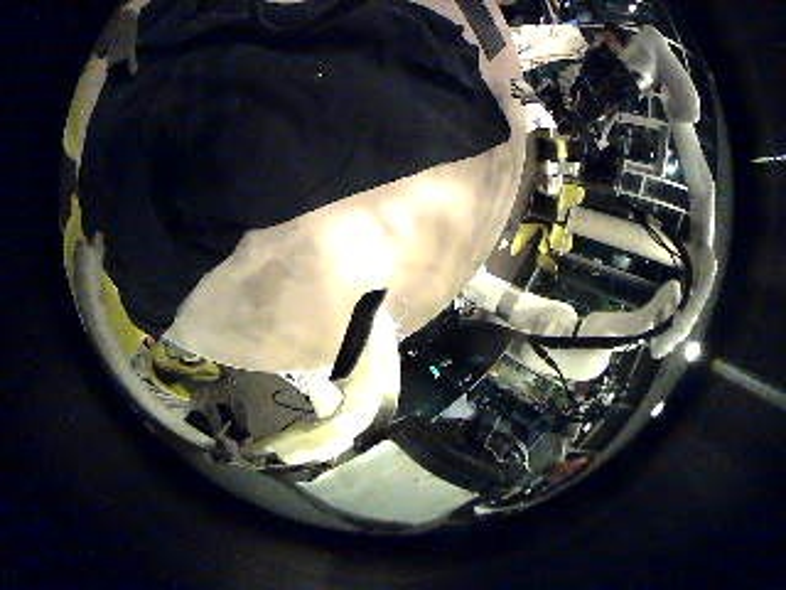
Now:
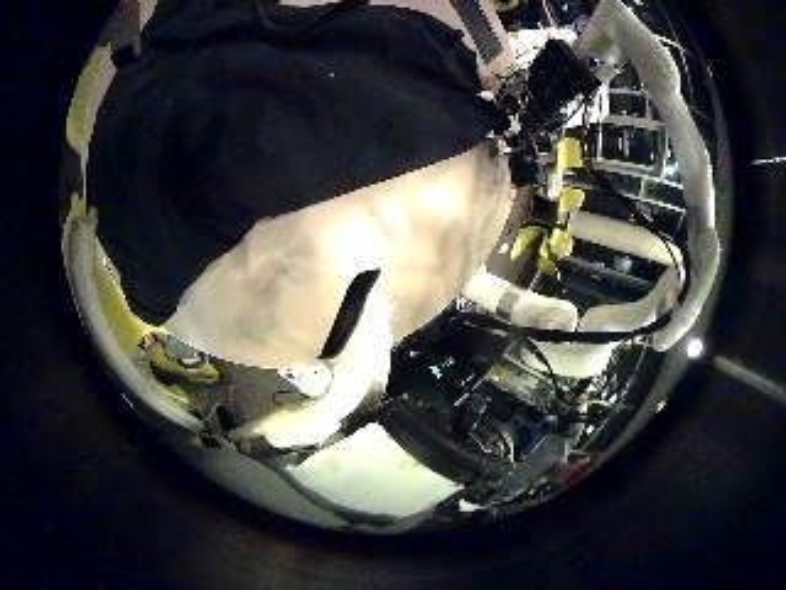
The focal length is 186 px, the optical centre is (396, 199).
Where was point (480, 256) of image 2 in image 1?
[481, 258]
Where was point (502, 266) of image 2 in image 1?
[501, 263]
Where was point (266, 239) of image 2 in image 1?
[265, 241]
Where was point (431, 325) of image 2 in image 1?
[430, 326]
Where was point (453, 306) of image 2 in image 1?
[452, 305]
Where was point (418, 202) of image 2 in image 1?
[419, 205]
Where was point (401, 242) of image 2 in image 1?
[401, 245]
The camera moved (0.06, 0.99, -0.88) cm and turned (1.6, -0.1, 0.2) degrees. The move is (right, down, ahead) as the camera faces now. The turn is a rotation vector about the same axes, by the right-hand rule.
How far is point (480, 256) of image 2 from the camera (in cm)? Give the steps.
Match in image 1: (481, 258)
Lens distortion: small
With the camera's turn undone = (481, 258) rotated by (-1.6, 0.1, -0.2) degrees = (482, 264)
Parallax in y = 264 - 256 = 8 px, too small to triangulate
Depth by eye: about 39.4 cm
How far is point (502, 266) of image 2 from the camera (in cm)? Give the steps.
Match in image 1: (501, 263)
Lens distortion: too large to triangulate
Depth by eye: about 231.6 cm
